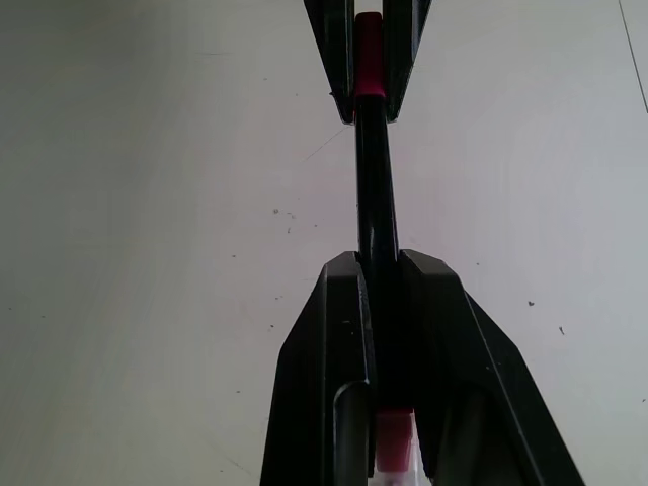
please estimate depth for point (422,270)
I need it in m.
0.078m
So which is further, the cap at pixel (368,57) or point (426,298)?
The cap at pixel (368,57)
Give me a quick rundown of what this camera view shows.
A slim black stick-like object, probably a marker or pen, with reddish ends is between two sets of dark gripper fingers, one at the bottom and one at the top. Behind it is a pale, dimly lit surface. Nothing else sizeable is in view.
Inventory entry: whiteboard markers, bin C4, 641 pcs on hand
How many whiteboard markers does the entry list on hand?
641 pcs
distance camera the thin black marker at pixel (372,182)
I need it in m.
0.098m
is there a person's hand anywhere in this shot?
No, there's no hand in view.
From where this photo was taken, how far away is point (381,100) in m?
0.108m
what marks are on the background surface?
It has scattered small dark specks and a few thin lines or scratches.
